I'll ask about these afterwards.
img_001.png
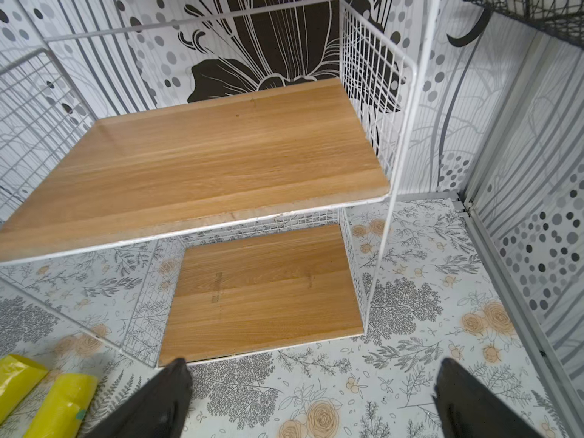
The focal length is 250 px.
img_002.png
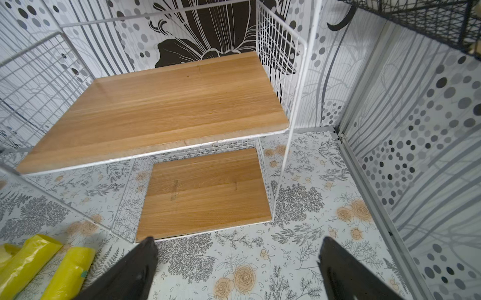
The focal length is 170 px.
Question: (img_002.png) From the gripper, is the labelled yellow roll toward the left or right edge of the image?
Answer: Left.

